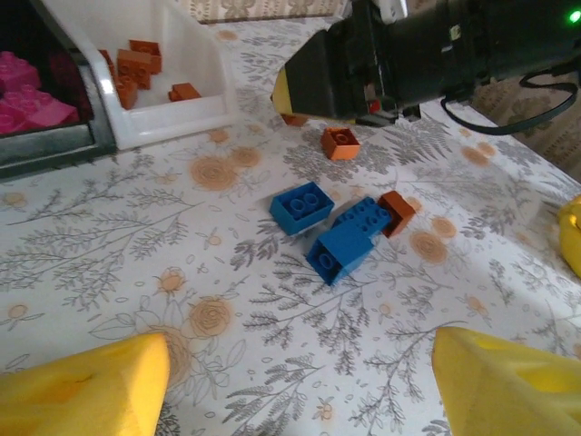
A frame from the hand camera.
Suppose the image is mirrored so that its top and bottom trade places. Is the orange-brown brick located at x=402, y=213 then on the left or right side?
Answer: right
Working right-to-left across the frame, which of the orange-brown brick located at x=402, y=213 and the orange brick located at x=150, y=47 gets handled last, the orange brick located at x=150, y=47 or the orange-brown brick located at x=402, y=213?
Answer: the orange brick
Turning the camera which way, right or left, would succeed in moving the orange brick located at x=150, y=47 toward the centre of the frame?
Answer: left
